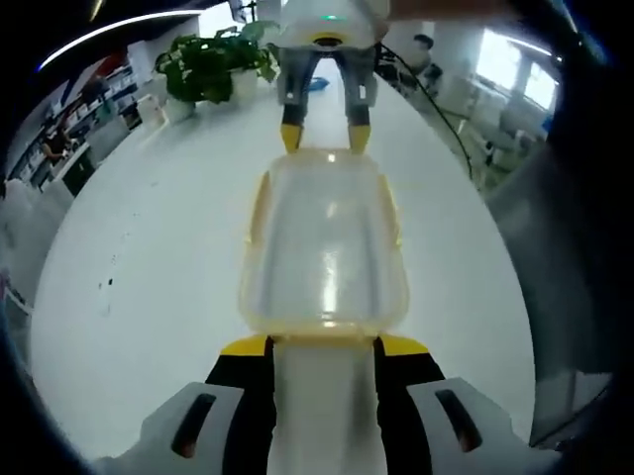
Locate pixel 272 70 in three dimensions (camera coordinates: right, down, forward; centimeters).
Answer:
(-16.4, -54.9, 51.3)

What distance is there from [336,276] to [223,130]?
44.2 cm

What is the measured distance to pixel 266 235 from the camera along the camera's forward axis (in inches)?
9.24

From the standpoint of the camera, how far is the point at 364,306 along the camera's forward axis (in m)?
0.189

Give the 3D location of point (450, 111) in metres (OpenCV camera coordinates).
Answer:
(2.036, -2.029, 2.451)

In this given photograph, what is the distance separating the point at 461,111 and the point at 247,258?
364.5 centimetres

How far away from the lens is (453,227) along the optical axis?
0.247 m

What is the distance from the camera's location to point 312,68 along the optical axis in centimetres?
16.3

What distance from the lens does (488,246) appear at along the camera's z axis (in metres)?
0.228

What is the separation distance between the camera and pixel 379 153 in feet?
1.112

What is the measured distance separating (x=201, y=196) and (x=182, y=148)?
0.747 ft

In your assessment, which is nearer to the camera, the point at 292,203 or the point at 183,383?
the point at 183,383

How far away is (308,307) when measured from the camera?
188mm

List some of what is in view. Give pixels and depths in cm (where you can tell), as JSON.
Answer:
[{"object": "white table", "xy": [149, 267], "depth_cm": 20.7}, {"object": "clear plastic container", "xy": [325, 247]}, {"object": "potted green plant", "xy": [208, 63]}]

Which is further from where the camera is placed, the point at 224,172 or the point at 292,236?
the point at 224,172

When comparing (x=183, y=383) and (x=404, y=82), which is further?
(x=404, y=82)

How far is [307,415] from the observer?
0.129m

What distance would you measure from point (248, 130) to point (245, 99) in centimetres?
16.5
